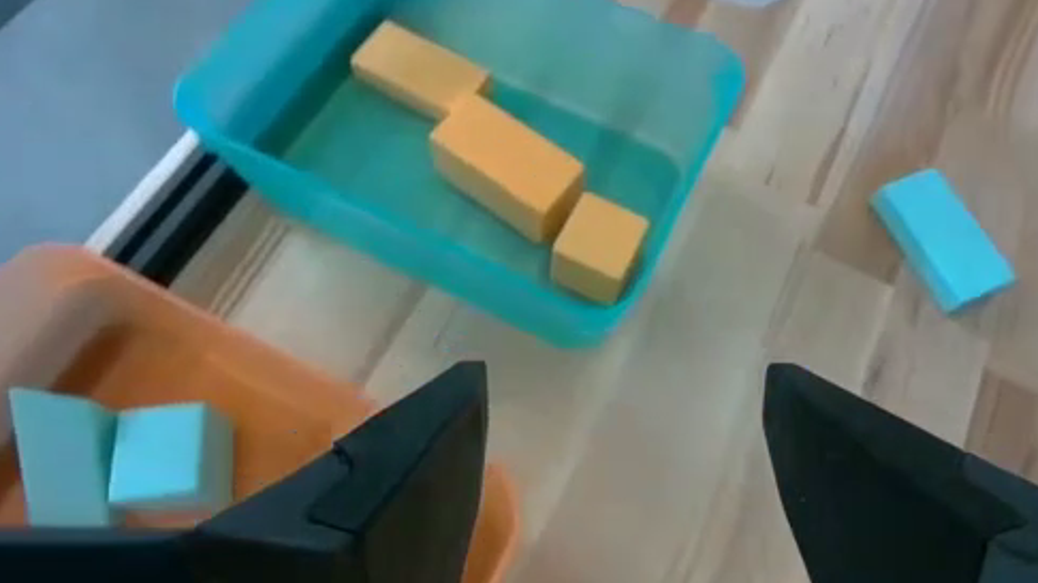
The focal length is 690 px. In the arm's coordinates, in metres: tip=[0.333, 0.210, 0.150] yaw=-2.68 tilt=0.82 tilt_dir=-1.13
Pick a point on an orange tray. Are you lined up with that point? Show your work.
Orange tray: at (146, 344)
Where the gripper would land if lowered straight down: (597, 527)
Gap right in the image: about -0.178 m
Gap up in the image: about 0.067 m
Image right, in the arm's axes = (cos(yaw), sin(yaw)) = (cos(-2.68), sin(-2.68)) = (-0.895, -0.445)
Image up, in the arm's axes = (-sin(yaw), cos(yaw)) = (0.445, -0.895)
Move = gap right * image right + gap up * image up = -0.178 * (-0.895, -0.445) + 0.067 * (0.445, -0.895) = (0.189, 0.019) m
Target = tip + move = (0.333, 0.210) + (0.189, 0.019) = (0.522, 0.229) m
Length of the move = sqrt(0.189^2 + 0.019^2) = 0.190 m
Lined up (within 0.02 m)? 0.190 >= 0.02, so no
